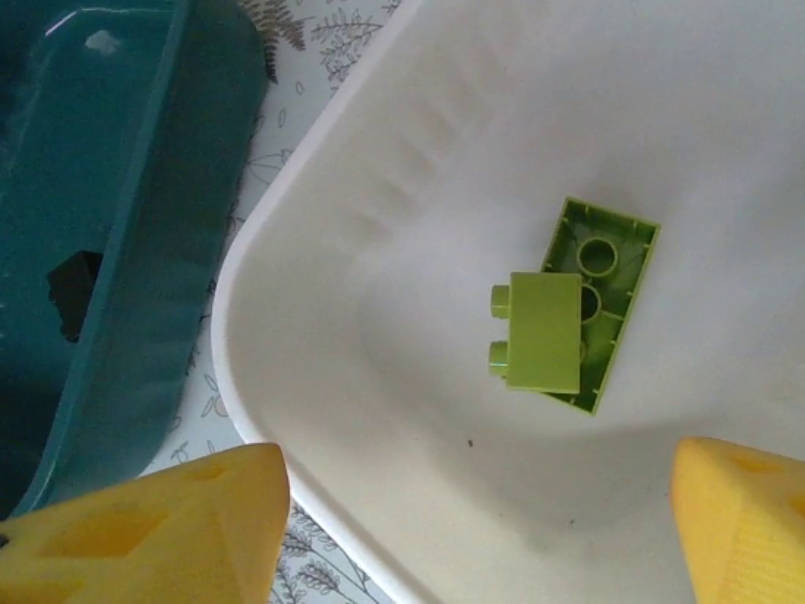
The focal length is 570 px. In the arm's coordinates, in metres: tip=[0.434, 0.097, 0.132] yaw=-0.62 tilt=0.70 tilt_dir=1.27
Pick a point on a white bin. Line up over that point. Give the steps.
White bin: at (713, 70)
Spot straight below the gripper: (560, 420)
Gap right in the picture ≈ 0.062 m
Gap up in the picture ≈ 0.123 m
Picture right, in the arm's axes = (cos(yaw), sin(yaw)) = (cos(-0.62), sin(-0.62)) = (0.814, -0.581)
Picture up, in the arm's axes = (-sin(yaw), cos(yaw)) = (0.581, 0.814)
Move = gap right × picture right + gap up × picture up = 0.062 × (0.814, -0.581) + 0.123 × (0.581, 0.814) = (0.122, 0.064) m
New position = tip + move = (0.434, 0.097) + (0.122, 0.064) = (0.556, 0.161) m
Distance to move = √(0.122² + 0.064²) = 0.138 m
Lined up already (within 0.02 m)? 0.138 ≥ 0.02, so no
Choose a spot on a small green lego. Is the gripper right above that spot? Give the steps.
Small green lego: at (537, 359)
Spot straight below the gripper: (560, 420)
Gap right in the picture ≈ 0.001 m
Gap up in the picture ≈ 0.021 m
Picture right, in the arm's axes = (cos(yaw), sin(yaw)) = (cos(-0.62), sin(-0.62)) = (0.814, -0.581)
Picture up, in the arm's axes = (-sin(yaw), cos(yaw)) = (0.581, 0.814)
Move = gap right × picture right + gap up × picture up = 0.001 × (0.814, -0.581) + 0.021 × (0.581, 0.814) = (0.013, 0.017) m
New position = tip + move = (0.434, 0.097) + (0.013, 0.017) = (0.447, 0.114) m
Distance to move = √(0.013² + 0.017²) = 0.021 m
Lined up (within 0.02 m)? 0.021 ≥ 0.02, so no
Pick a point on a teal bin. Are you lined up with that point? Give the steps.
Teal bin: at (132, 59)
Spot straight below the gripper: (560, 420)
Gap right in the picture ≈ -0.197 m
Gap up in the picture ≈ 0.170 m
Picture right, in the arm's axes = (cos(yaw), sin(yaw)) = (cos(-0.62), sin(-0.62)) = (0.814, -0.581)
Picture up, in the arm's axes = (-sin(yaw), cos(yaw)) = (0.581, 0.814)
Move = gap right × picture right + gap up × picture up = -0.197 × (0.814, -0.581) + 0.170 × (0.581, 0.814) = (-0.062, 0.253) m
New position = tip + move = (0.434, 0.097) + (-0.062, 0.253) = (0.372, 0.350) m
Distance to move = √((-0.062)² + 0.253²) = 0.260 m
Lined up (within 0.02 m)? 0.260 ≥ 0.02, so no
